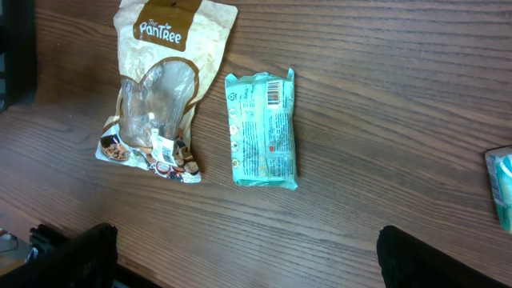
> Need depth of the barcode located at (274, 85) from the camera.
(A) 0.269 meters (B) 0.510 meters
(A)
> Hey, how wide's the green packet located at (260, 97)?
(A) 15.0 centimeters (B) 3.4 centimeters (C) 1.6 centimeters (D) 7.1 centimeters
(D)
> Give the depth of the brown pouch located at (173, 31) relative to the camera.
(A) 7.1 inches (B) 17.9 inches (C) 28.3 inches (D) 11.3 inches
(D)
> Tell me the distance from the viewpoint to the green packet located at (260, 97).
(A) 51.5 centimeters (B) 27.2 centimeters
(B)
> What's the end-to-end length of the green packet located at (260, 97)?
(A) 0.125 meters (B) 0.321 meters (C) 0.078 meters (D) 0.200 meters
(A)
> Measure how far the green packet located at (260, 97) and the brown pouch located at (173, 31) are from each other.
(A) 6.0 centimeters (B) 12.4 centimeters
(B)
